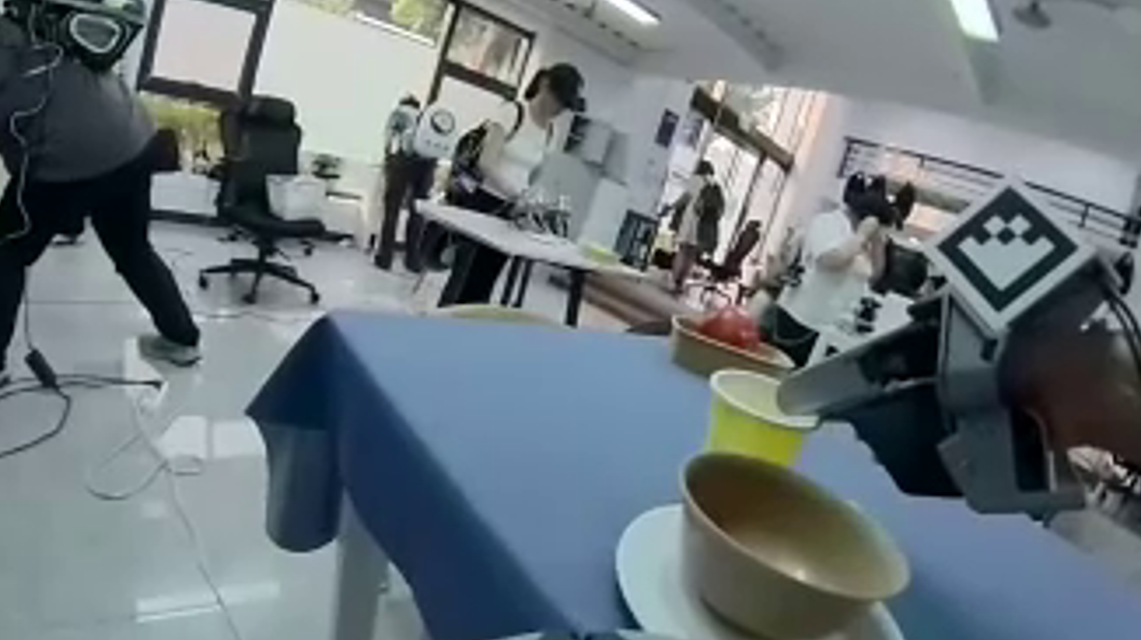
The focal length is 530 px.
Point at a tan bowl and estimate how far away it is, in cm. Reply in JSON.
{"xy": [761, 585], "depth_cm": 20.2}
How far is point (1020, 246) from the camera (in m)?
0.204
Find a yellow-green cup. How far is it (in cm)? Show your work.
Position in the image: (775, 442)
Edges: (710, 409), (814, 425)
Size in pixels = sqrt((814 - 710)^2 + (425 - 409)^2) = 105 px
Real size ≈ 6.7 cm
Depth = focal length * real size / size in pixels = 530 * 6.7 / 105 = 33.8 cm
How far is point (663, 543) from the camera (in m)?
0.261
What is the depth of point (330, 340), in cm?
44.3
